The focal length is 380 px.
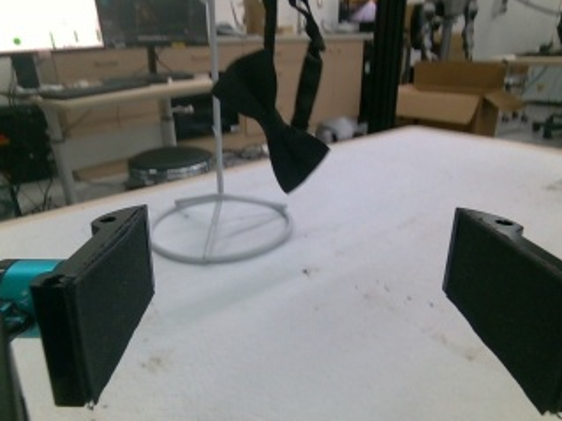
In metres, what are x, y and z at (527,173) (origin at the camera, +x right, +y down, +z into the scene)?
(0.311, -0.047, 0.497)

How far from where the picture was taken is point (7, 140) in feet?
7.52

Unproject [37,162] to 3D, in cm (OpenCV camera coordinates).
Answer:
(-160.9, -31.5, 243.5)

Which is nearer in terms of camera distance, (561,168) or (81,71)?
(561,168)

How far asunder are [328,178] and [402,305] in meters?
0.26

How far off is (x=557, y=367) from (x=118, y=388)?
7.58 inches

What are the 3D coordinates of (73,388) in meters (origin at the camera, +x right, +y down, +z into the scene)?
(-0.037, 0.031, 0.065)

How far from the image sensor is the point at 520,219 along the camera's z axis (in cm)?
37.3

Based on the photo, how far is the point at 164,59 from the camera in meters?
2.49

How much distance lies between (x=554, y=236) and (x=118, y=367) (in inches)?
14.06

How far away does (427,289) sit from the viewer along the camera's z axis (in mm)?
271

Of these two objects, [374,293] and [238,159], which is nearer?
[374,293]

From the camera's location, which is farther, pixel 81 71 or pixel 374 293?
pixel 81 71

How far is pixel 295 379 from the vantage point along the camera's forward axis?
0.654 ft

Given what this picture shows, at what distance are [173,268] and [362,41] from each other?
155.66 inches

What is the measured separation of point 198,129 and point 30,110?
109.5cm

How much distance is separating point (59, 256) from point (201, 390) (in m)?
0.20

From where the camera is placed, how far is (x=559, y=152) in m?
0.58

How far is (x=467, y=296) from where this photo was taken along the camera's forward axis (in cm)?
9.5

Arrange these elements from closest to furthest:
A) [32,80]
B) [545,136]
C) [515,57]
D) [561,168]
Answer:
[561,168] → [32,80] → [515,57] → [545,136]

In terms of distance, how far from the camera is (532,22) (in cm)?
398.5

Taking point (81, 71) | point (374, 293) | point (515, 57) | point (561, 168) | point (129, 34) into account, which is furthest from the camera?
point (81, 71)

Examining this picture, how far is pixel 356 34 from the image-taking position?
371.9 cm
